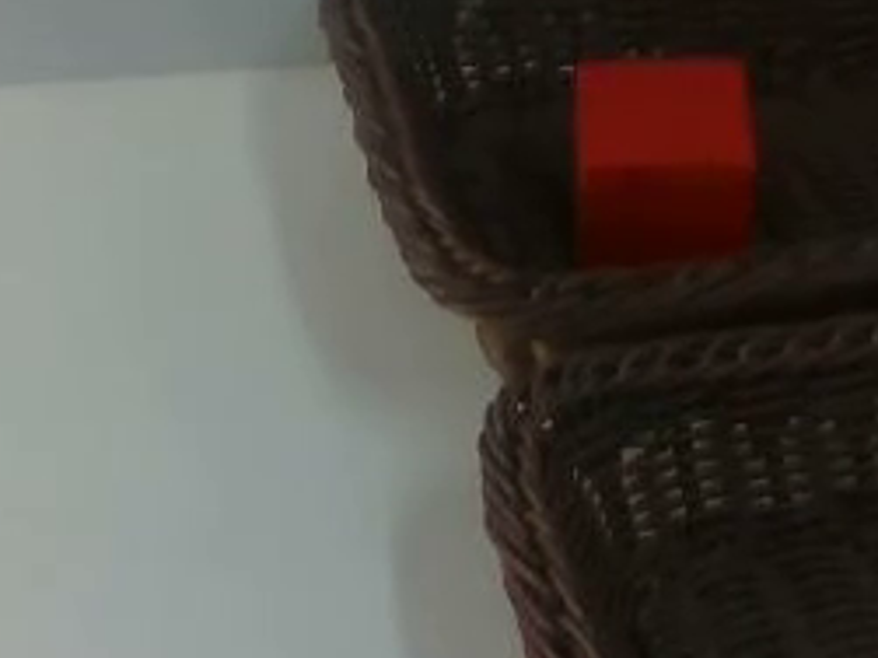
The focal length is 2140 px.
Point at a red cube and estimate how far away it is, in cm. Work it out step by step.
Position in the image: (659, 155)
Endpoints: (576, 165), (754, 159)
Apparent size = sqrt((754 - 576)**2 + (165 - 159)**2) = 178 px
Actual size ~ 5.0 cm
Depth = focal length * actual size / apparent size = 2140 * 5.0 / 178 = 60.1 cm
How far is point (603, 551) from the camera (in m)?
0.551
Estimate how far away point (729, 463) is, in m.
0.561
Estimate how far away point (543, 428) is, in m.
0.532
